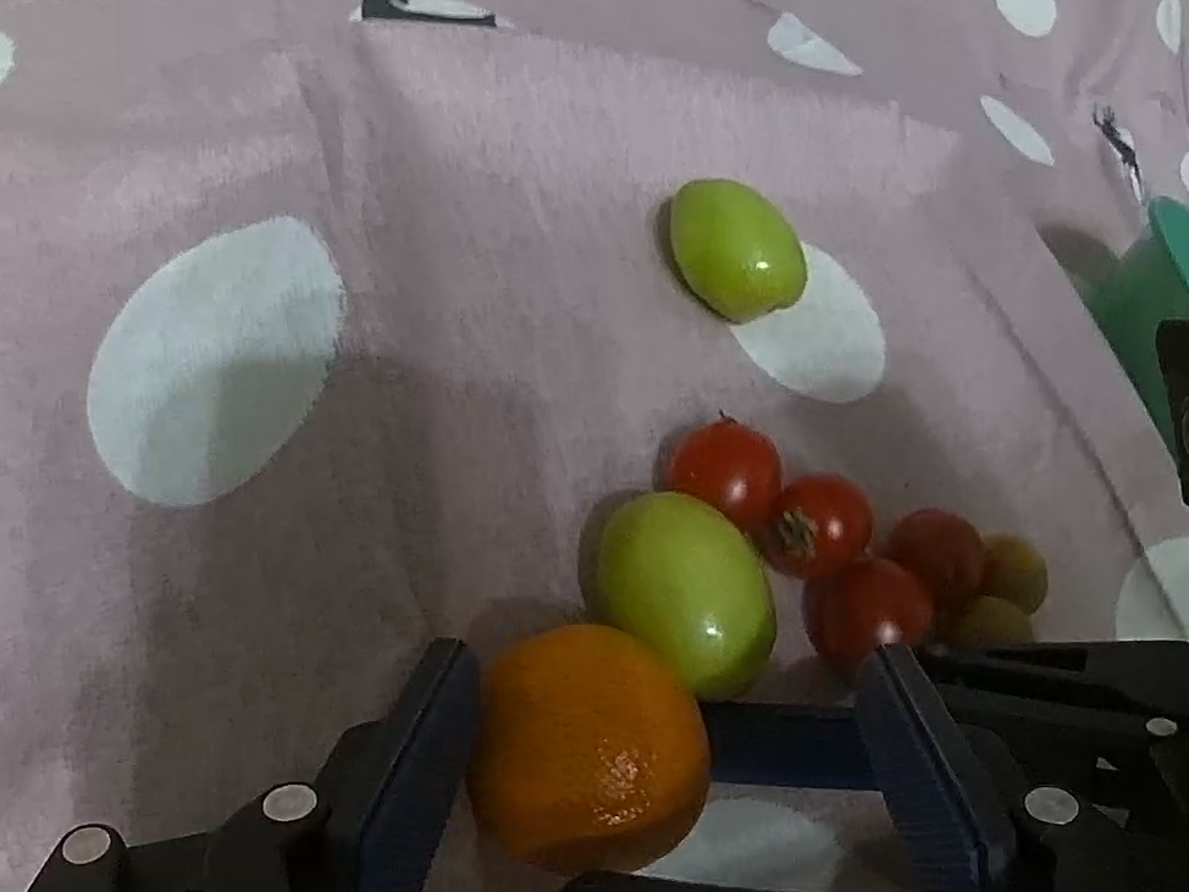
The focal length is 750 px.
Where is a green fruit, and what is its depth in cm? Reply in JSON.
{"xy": [681, 577], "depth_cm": 14.8}
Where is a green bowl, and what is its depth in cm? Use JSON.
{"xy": [1177, 275], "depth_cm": 24.1}
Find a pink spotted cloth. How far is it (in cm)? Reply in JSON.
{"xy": [193, 319], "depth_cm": 14.3}
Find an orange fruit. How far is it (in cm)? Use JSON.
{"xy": [593, 765], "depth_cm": 11.2}
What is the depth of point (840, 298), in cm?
26.2
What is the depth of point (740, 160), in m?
0.263
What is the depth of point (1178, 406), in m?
0.125
